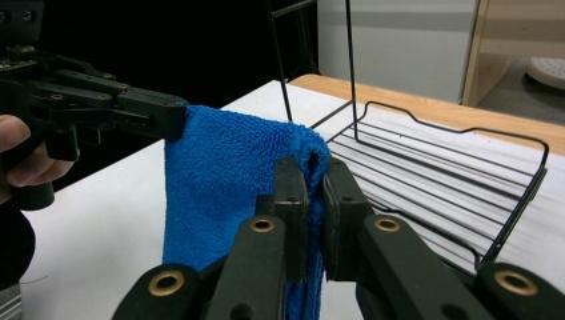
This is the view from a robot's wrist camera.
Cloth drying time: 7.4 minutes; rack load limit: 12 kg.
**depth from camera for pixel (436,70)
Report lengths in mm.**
About 1346 mm.

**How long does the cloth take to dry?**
7.4 minutes.

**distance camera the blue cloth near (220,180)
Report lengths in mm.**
About 162 mm.

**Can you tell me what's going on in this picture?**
Two black grippers, one with a person's hand beside it, are holding a blue cloth over a white surface next to a black wire rack.

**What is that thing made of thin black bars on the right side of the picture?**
It's a black wire rack.

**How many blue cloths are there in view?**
Just one.

